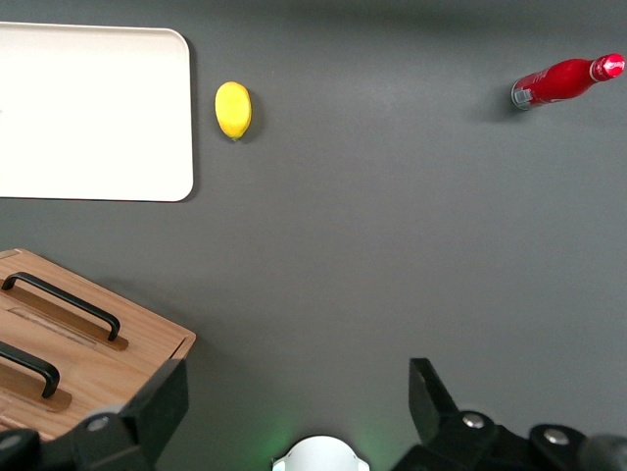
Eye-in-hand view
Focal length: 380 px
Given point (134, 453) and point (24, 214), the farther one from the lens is point (24, 214).
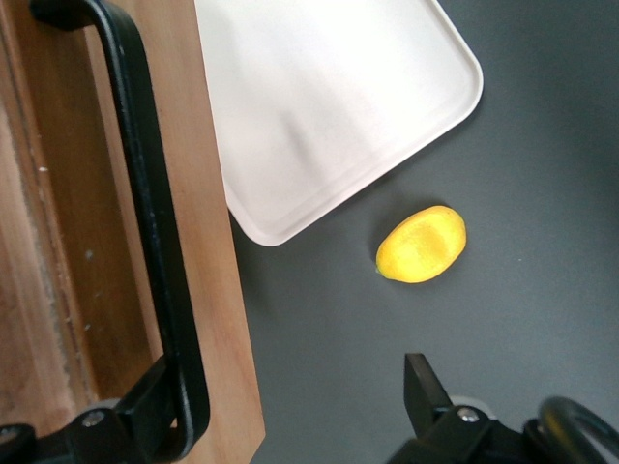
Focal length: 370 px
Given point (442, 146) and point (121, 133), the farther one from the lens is point (442, 146).
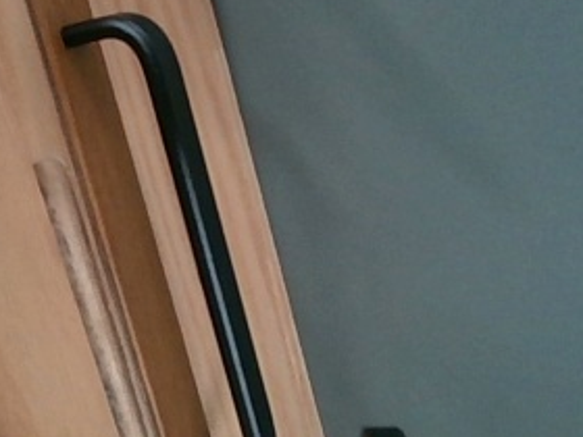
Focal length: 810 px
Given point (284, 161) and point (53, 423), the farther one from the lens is point (284, 161).
